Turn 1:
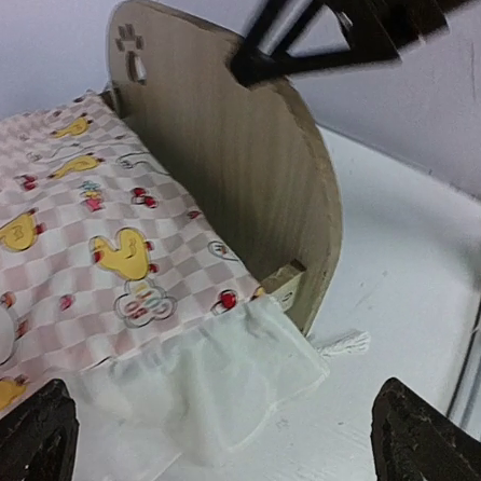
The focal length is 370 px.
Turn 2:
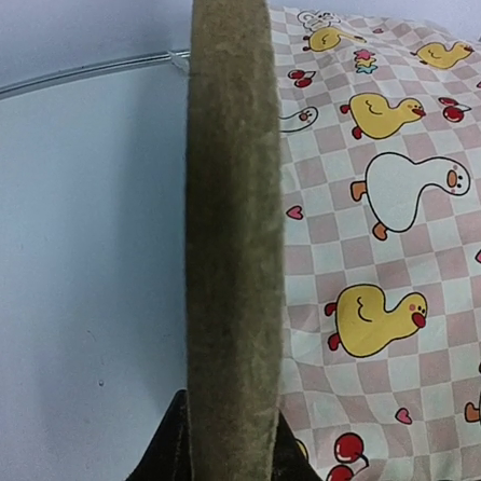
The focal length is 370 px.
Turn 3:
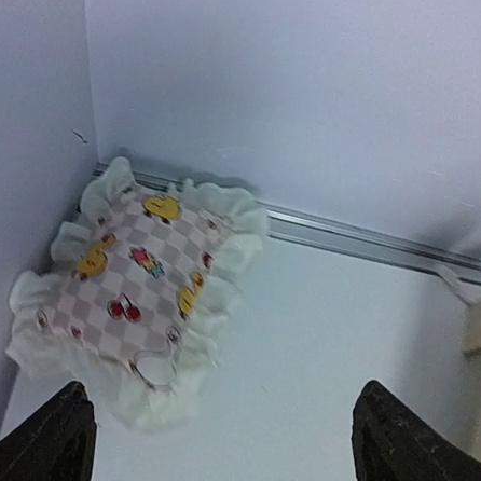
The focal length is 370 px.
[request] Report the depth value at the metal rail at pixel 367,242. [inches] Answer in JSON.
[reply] {"result_in": 18.2}
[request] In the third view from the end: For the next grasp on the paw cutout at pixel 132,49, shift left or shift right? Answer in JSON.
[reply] {"result": "left"}
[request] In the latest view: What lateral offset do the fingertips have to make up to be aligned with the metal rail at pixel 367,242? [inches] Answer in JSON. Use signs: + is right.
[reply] {"right_in": 7.3}
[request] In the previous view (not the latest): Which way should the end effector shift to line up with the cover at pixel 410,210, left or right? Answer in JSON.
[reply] {"result": "right"}
